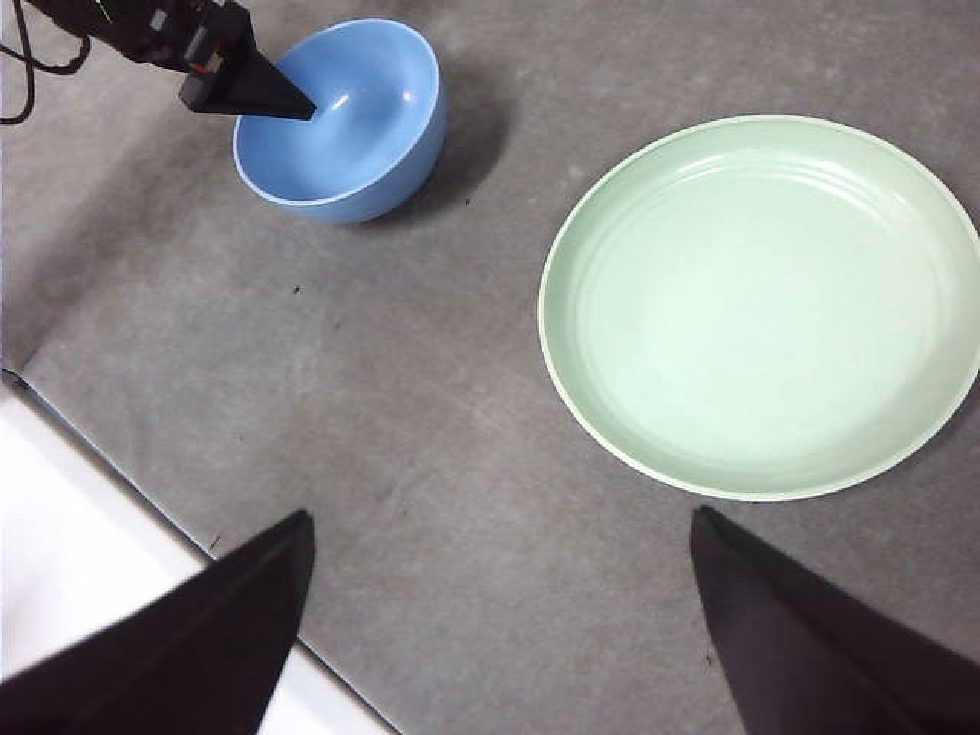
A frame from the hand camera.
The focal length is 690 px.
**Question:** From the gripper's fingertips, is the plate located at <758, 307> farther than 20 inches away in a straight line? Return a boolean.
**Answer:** false

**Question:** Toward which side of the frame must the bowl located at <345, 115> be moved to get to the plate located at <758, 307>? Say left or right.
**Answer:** right

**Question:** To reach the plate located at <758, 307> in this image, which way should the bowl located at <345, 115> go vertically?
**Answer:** down

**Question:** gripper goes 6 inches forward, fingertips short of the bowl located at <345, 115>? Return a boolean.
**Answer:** true

